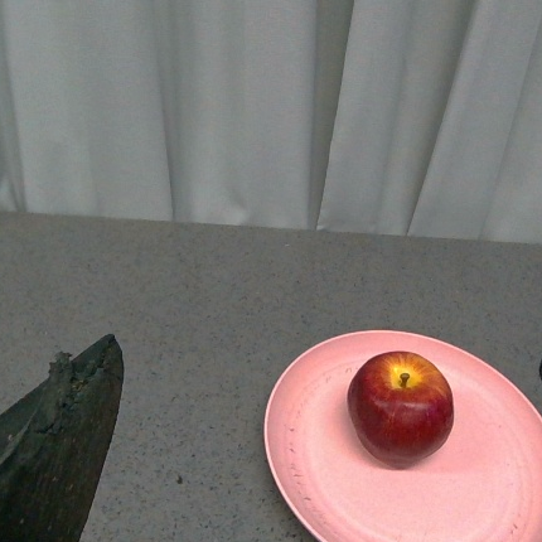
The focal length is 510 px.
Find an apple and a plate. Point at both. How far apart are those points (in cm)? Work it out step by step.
Apple: at (400, 396), depth ≈ 35.7 cm
Plate: at (487, 494), depth ≈ 37.2 cm
Offset in the image plane ≈ 10.4 cm
Depth offset = 37.2 - 35.7 = 1.5 cm
Total distance = sqrt(offset in the image plane^2 + depth offset^2) = sqrt(10.4^2 + 1.5^2) = 10.5 cm
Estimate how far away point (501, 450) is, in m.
0.402
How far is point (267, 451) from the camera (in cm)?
36.5
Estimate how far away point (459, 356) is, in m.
0.467
